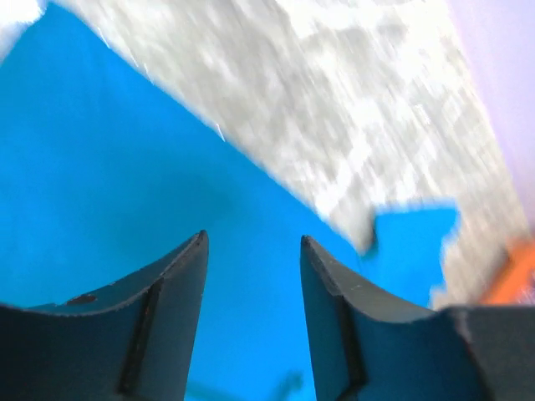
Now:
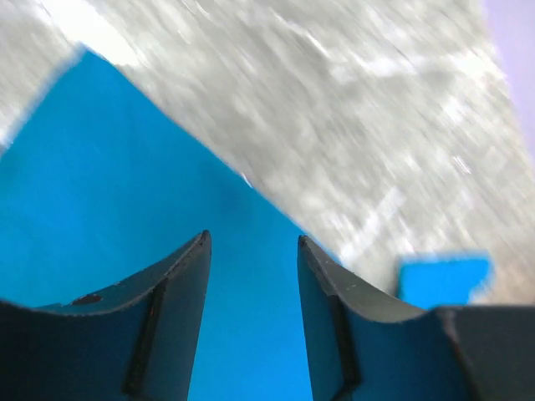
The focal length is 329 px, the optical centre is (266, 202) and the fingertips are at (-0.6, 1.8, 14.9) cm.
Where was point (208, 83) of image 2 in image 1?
[176, 38]
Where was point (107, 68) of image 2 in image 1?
[74, 21]
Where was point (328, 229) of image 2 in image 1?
[302, 180]
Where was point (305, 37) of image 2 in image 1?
out of view
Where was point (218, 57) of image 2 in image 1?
[184, 11]
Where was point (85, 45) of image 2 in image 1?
out of view
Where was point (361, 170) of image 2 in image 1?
[329, 121]
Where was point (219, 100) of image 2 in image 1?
[188, 55]
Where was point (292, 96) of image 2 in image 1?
[256, 48]
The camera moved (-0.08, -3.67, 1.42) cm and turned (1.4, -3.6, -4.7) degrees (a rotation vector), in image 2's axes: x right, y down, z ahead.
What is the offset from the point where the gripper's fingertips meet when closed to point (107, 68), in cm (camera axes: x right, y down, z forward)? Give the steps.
Match in image 1: (74, 21)
Lens distortion: small
Without the rotation = (74, 21) rotated by (-1.4, 3.6, 4.7) degrees = (117, 23)
Parallax in y = 23 - 68 = -45 px
Pixels from centre = 23 - 202 = -179 px
Depth = (focal length * move down - pixels from centre * move ahead) / parallax = (329 * (-3.67) - (-179) * 1.42) / (-45) = (-1207.43 - (-254.18)) / (-45) = -953.25 / (-45) = 21.2 cm
Right of the camera ≈ -10.4 cm
Down from the camera ≈ -8.8 cm
From the fingertips = (right, down, depth) - fingertips = (-10.4, -8.8, 21.2) - (-0.6, 1.8, 14.9) = (-9.8, -10.6, 6.3) cm
Between the fingers? no
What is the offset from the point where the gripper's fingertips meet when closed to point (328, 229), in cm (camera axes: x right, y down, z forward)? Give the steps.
Match in image 1: (302, 180)
Lens distortion: small
Without the rotation = (302, 180) rotated by (-1.4, 3.6, 4.7) degrees = (324, 192)
Parallax in y = 192 - 229 = -37 px
Pixels from centre = 192 - 202 = -10 px
Depth = (focal length * move down - pixels from centre * move ahead) / parallax = (329 * (-3.67) - (-10) * 1.42) / (-37) = (-1207.43 - (-14.2)) / (-37) = -1193.23 / (-37) = 32.2 cm
Right of the camera = (x - centre x) * depth / focal length = (328 - 266) * 32.2 / 329 = 6.1 cm
Down from the camera = (y - centre y) * depth / focal length = (229 - 202) * 32.2 / 329 = 2.6 cm
From the fingertips = (right, down, depth) - fingertips = (6.1, 2.6, 32.2) - (-0.6, 1.8, 14.9) = (6.7, 0.8, 17.3) cm
Between the fingers? no
